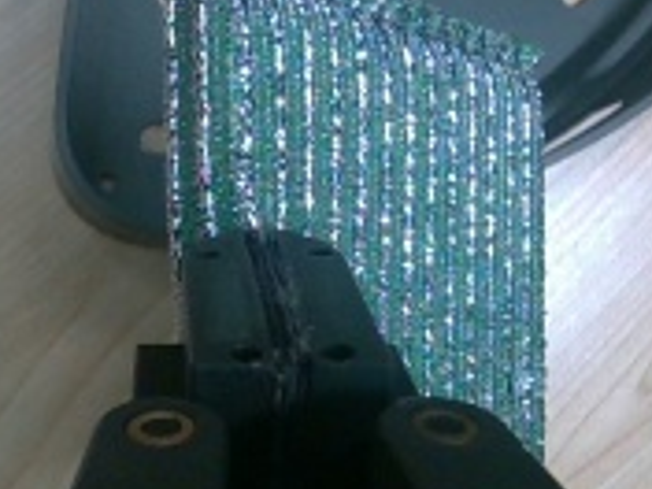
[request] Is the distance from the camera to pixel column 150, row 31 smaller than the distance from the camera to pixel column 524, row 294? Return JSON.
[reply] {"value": false}
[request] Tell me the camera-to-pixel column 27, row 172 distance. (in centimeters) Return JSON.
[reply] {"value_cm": 20.7}
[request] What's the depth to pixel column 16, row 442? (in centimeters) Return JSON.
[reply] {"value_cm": 20.3}
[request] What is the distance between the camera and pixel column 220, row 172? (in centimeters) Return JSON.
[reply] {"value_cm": 13.3}
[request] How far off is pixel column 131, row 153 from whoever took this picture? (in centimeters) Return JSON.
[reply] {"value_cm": 21.6}
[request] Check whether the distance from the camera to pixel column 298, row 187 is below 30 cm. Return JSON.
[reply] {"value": true}
